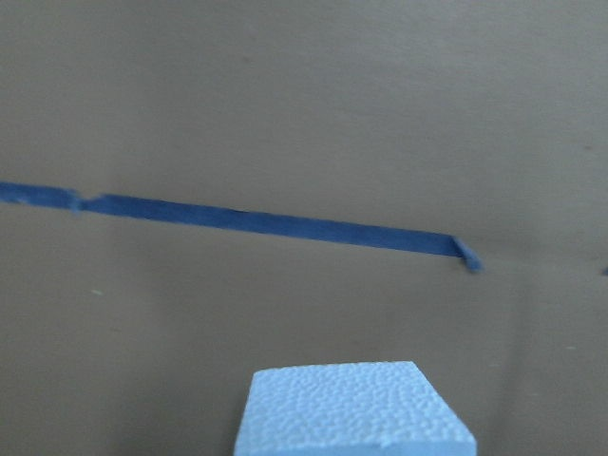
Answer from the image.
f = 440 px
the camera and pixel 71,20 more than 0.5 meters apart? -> No
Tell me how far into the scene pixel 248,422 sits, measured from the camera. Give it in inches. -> Around 4.7 inches
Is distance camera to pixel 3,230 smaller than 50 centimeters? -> Yes
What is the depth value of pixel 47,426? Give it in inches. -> Around 8.3 inches
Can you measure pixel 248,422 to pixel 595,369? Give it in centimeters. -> Around 17.1 centimeters
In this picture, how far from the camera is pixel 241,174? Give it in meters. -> Around 0.207 meters
